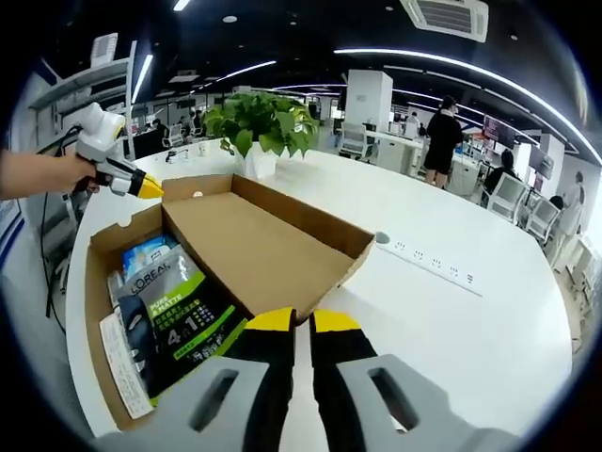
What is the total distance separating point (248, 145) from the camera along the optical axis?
18.77 inches

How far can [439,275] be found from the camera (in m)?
0.283

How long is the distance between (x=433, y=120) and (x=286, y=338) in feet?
8.978

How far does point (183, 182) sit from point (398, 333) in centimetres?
39.9

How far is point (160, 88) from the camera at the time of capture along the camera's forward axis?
395.3 cm

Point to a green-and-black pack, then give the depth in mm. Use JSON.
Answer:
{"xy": [183, 325], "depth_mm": 132}

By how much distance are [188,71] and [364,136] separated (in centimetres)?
525.0

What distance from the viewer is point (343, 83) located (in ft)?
15.623

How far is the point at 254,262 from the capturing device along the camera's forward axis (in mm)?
189

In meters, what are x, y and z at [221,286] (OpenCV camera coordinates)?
(-0.070, 0.056, 0.158)

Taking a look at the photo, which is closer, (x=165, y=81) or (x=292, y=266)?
(x=292, y=266)

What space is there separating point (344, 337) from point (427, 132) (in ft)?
8.938

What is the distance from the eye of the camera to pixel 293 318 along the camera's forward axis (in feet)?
0.324

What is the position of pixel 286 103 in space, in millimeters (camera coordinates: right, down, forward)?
(-45, -356, 513)

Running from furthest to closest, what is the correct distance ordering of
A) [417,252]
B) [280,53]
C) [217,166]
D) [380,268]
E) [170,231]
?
1. [280,53]
2. [217,166]
3. [417,252]
4. [380,268]
5. [170,231]

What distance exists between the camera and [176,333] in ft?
0.408

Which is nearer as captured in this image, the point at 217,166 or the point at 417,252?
the point at 417,252

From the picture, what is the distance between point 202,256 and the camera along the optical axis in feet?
0.598

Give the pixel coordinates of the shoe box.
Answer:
[94,282]
